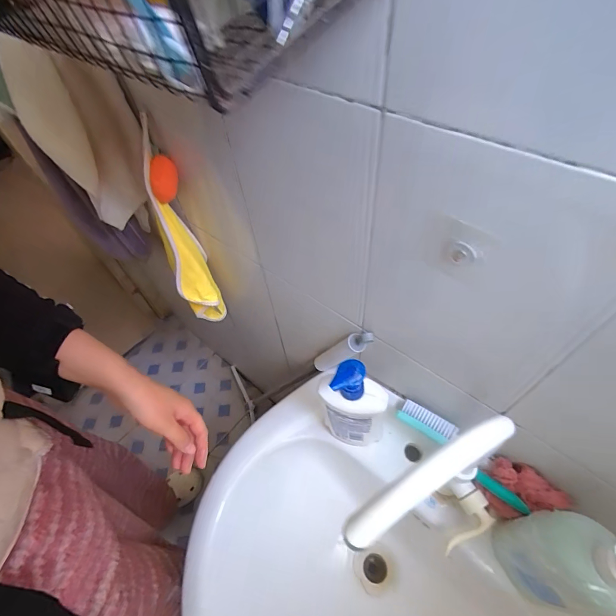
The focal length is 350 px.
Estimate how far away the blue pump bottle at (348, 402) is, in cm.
47.1
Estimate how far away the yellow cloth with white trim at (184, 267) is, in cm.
67.9
